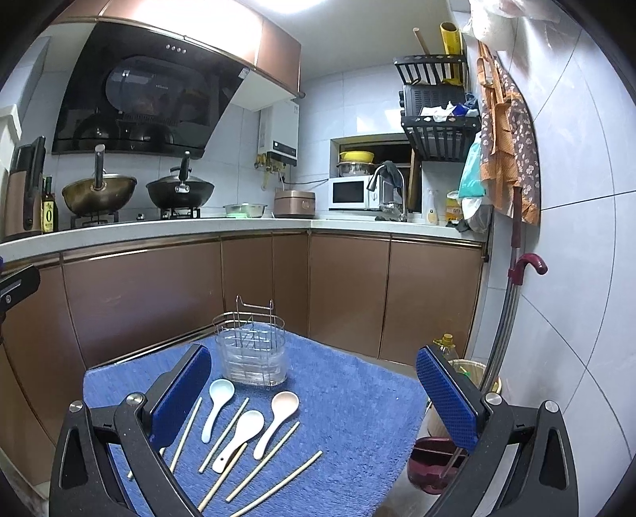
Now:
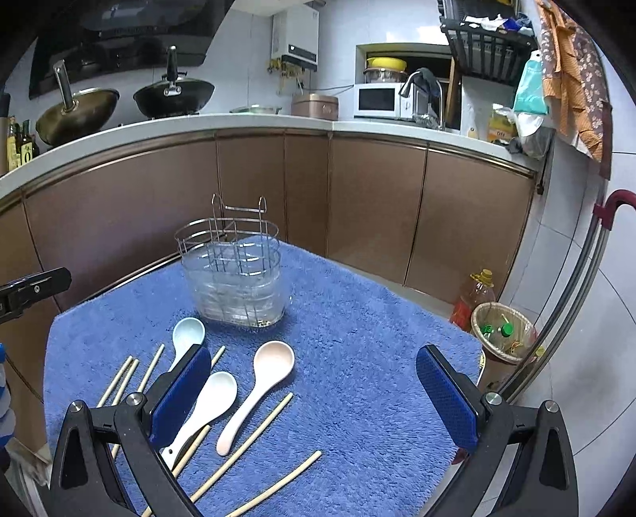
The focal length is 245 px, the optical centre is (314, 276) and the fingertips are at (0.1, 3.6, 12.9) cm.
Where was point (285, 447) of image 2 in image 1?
[298, 451]
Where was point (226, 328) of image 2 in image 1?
[247, 387]
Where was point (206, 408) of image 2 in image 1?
[243, 432]
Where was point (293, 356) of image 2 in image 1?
[297, 400]
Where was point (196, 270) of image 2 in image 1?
[228, 346]
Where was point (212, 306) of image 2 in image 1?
[238, 371]
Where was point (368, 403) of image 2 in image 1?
[348, 425]
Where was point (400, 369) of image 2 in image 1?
[368, 405]
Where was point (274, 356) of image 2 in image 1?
[285, 400]
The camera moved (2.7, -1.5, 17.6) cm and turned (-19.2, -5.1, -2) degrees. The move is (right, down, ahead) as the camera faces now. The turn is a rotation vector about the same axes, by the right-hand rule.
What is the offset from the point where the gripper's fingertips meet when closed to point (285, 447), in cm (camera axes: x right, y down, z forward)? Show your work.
Same point in image 1: (298, 451)
Lens distortion: too large to triangulate
Depth by eye ≈ 19.3 cm
Right of the camera ≈ -2.8 cm
Down from the camera ≈ 16.4 cm
Offset = (right, down, depth) - fingertips = (-2.8, 16.4, 19.3) - (0.1, 3.6, 12.9) = (-2.9, 12.8, 6.4) cm
Would the fingertips close on that exact spot? no
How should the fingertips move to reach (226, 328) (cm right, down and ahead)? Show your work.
Same point in image 1: (247, 387)
Lens distortion: too large to triangulate
Depth by eye ≈ 33.3 cm
Right of the camera ≈ -12.7 cm
Down from the camera ≈ 7.5 cm
Offset = (right, down, depth) - fingertips = (-12.7, 7.5, 33.3) - (0.1, 3.6, 12.9) = (-12.8, 3.9, 20.4) cm
Would the fingertips close on that exact spot? no
